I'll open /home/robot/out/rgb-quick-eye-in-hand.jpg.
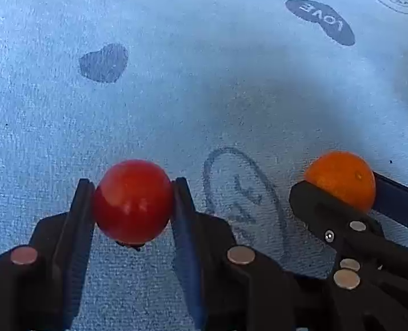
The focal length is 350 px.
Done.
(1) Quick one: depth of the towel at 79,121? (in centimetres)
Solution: Looks like 18 centimetres.
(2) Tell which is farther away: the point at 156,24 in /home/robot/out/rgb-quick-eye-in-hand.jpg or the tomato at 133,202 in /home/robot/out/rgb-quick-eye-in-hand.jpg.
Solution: The point at 156,24 in /home/robot/out/rgb-quick-eye-in-hand.jpg, it's more distant.
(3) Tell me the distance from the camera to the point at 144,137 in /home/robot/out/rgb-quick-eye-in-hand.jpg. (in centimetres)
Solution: I'd say 18 centimetres.
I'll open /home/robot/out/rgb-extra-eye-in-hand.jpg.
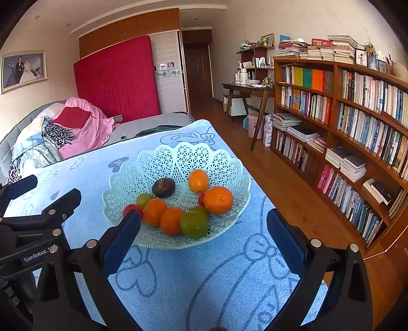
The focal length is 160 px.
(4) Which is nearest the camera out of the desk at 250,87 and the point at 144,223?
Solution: Pretty sure it's the point at 144,223.
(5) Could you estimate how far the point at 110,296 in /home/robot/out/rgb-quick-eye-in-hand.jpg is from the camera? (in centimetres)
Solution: It's roughly 13 centimetres from the lens.
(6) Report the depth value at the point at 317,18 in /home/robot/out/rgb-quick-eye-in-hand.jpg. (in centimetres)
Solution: I'd estimate 30 centimetres.
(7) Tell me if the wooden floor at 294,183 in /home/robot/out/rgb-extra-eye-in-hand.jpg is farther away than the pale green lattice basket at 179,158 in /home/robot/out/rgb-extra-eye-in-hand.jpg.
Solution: Yes
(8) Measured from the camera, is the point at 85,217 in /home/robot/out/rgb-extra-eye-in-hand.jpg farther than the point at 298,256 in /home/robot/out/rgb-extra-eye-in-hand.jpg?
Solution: Yes
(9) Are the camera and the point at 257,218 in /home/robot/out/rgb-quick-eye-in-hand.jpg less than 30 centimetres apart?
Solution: Yes
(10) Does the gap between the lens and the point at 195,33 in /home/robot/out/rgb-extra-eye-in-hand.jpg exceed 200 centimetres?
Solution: Yes
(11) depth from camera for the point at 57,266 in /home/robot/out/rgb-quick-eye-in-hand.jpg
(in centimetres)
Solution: Close to 8 centimetres.
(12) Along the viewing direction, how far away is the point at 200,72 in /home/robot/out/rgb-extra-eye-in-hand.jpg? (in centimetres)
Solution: About 464 centimetres.
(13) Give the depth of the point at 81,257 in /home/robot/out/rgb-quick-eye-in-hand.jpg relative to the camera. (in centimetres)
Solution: Around 9 centimetres.
